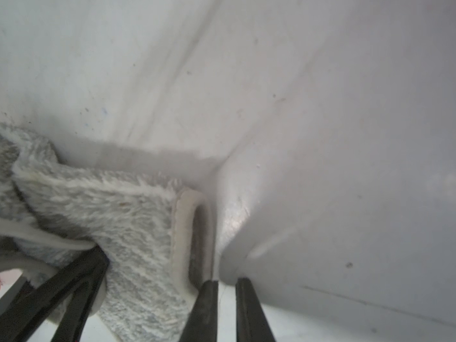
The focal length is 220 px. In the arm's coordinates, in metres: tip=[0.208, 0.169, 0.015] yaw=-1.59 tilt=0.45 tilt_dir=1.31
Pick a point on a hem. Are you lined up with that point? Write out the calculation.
Hem: at (191, 268)
Where the gripper would land: (232, 285)
Error right in the picture ≈ -0.017 m
Error up in the picture ≈ 0.006 m
Picture right, in the arm's axes = (cos(yaw), sin(yaw)) = (cos(-1.59), sin(-1.59)) = (-0.019, -1.000)
Picture up, in the arm's axes = (-sin(yaw), cos(yaw)) = (1.000, -0.019)
Move = error right × picture right + error up × picture up = -0.017 × (-0.019, -1.000) + 0.006 × (1.000, -0.019) = (0.006, 0.017) m
Goal = tip + move = (0.208, 0.169) + (0.006, 0.017) = (0.214, 0.186) m
Distance to move = √(0.006² + 0.017²) = 0.018 m
Lined up (within 0.02 m)? 0.018 < 0.02, so yes
